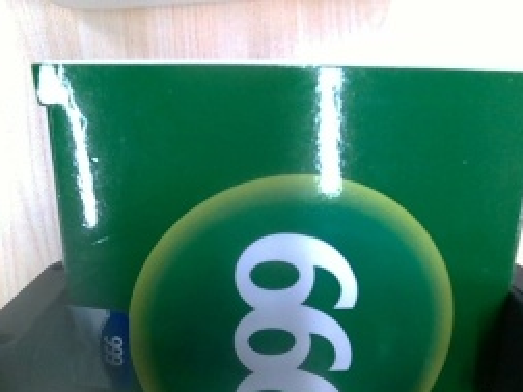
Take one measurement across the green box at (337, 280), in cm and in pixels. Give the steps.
Actual size ≈ 7.5 cm
Opposite edges: (70, 279), (510, 282)
Size in pixels = √((510 − 70)² + (282 − 279)²) = 440 px
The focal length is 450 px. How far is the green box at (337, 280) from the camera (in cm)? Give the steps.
Distance from the camera = focal length × actual size ÷ size in pixels = 450 × 7.5 ÷ 440 = 7.7 cm
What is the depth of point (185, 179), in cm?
7.1
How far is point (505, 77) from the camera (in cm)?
6.7
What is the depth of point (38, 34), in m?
0.185
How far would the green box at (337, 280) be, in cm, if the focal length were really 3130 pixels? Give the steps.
Distance from the camera = focal length × actual size ÷ size in pixels = 3130 × 7.5 ÷ 440 = 53.4 cm
